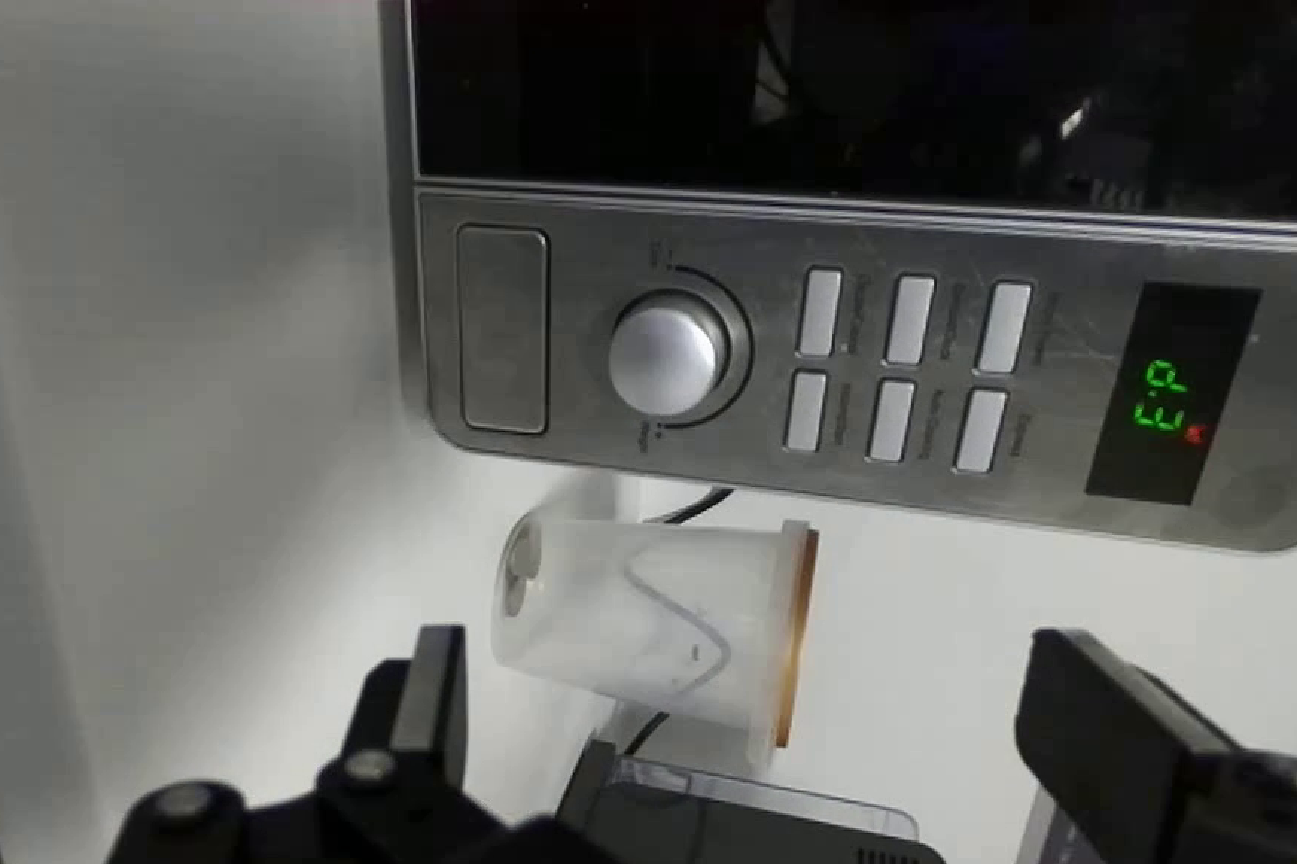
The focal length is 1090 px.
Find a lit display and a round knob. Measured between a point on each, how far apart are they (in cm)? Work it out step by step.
Lit display: at (1171, 395), depth: about 25.1 cm
Round knob: at (667, 355), depth: about 27.1 cm
Difference in the image plane: about 11.4 cm
Depth difference = 27.1 - 25.1 = 2.0 cm
Distance = sqrt(difference in the image plane^2 + depth difference^2) = sqrt(11.4^2 + 2.0^2) = 11.6 cm
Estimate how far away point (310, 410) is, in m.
0.281
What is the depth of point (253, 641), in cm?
27.4
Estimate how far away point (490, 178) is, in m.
0.278
